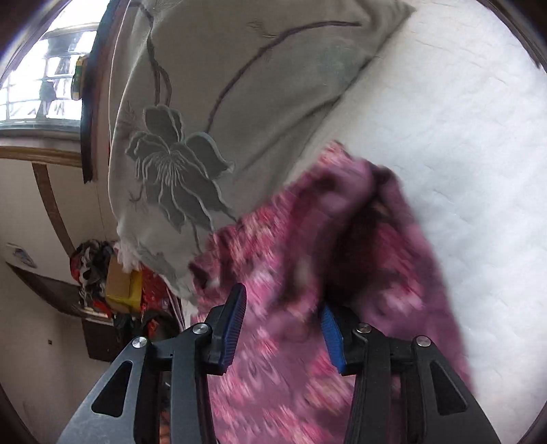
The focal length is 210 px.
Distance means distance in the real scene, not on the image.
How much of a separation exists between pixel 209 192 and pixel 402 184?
7.64 inches

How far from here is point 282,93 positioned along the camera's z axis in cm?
14.7

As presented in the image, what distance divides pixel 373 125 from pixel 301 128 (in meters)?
0.069

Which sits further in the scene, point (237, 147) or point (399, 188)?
point (237, 147)

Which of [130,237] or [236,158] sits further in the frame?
[130,237]

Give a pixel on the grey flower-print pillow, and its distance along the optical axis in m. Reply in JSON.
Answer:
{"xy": [212, 113], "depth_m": 0.163}

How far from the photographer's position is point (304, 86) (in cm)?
14.3

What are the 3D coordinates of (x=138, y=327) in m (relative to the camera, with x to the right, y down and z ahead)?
(-0.592, 0.411, 0.686)

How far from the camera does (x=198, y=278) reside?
0.282 meters

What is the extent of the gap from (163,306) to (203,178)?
742 millimetres

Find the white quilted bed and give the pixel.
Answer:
(462, 137)

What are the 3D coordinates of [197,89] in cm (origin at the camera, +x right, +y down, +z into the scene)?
(-7.1, -12.7, 14.6)

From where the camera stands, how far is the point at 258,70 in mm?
133

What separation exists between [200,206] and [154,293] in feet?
2.583

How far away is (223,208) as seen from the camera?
0.784 ft

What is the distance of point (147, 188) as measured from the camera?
241 millimetres

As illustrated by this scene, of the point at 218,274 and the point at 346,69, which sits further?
the point at 218,274

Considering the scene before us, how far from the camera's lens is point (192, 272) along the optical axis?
0.293 metres

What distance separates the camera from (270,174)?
0.202m
